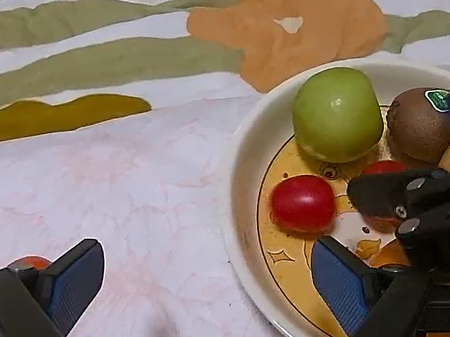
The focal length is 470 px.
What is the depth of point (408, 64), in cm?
27.9
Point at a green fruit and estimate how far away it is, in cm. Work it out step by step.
Location: (336, 111)
Edge pixels: (324, 70), (347, 161)
Size in pixels = √((347 − 324)² + (161 − 70)²) = 94 px
True size ≈ 5.1 cm
Depth = focal length × true size ÷ size in pixels = 470 × 5.1 ÷ 94 = 25.5 cm
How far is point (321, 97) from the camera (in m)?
0.25
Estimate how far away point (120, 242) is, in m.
0.25
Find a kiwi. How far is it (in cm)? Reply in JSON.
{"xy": [421, 131], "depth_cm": 24.4}
